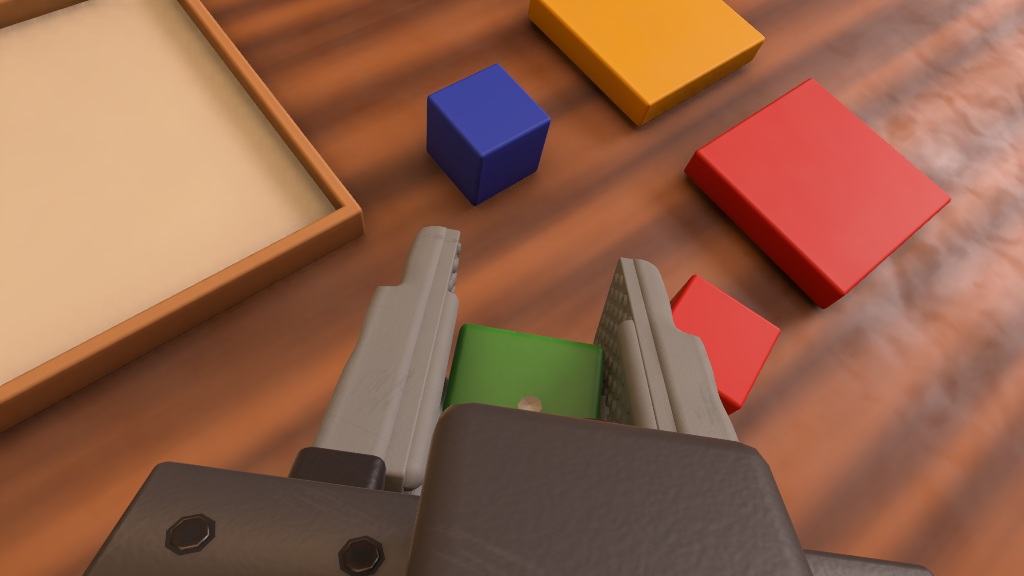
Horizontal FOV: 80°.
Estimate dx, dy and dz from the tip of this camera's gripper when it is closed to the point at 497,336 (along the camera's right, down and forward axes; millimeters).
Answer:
(-8, 11, -20)

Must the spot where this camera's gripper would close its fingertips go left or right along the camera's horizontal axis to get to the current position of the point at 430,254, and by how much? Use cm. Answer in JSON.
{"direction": "left", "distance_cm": 2.3}

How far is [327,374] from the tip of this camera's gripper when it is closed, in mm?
144

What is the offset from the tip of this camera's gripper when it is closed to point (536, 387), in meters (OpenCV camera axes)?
(0.001, 0.022, -0.025)

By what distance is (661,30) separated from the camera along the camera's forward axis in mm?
362

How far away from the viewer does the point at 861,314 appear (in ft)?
1.048

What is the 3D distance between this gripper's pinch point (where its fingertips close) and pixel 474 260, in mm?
147

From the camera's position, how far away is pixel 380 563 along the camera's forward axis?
0.064m

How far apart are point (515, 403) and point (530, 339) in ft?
0.051

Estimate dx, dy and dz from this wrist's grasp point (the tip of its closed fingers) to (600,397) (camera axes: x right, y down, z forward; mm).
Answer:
(15, 24, -24)

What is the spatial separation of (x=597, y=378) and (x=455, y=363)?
32mm

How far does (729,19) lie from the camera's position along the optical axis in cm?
37.5

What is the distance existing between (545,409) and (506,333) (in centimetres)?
2.0

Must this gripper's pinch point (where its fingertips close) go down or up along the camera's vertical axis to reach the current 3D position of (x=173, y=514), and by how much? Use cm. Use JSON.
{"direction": "down", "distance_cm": 2.4}

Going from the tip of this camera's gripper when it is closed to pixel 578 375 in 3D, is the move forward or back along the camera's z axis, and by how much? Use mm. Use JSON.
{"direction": "back", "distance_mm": 23}

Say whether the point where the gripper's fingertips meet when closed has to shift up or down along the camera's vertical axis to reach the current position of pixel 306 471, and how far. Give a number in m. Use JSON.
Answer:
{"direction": "down", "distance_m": 0.024}

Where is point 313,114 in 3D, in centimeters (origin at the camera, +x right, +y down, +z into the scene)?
(-10.7, -9.4, 32.9)

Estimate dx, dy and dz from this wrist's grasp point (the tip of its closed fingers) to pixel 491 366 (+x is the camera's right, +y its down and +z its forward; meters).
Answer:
(-0.009, 0.017, -0.023)

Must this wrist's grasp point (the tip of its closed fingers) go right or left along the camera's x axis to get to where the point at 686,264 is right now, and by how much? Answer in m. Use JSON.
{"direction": "right", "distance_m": 0.086}

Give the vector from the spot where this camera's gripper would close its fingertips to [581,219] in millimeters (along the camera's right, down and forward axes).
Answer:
(32, -36, 164)
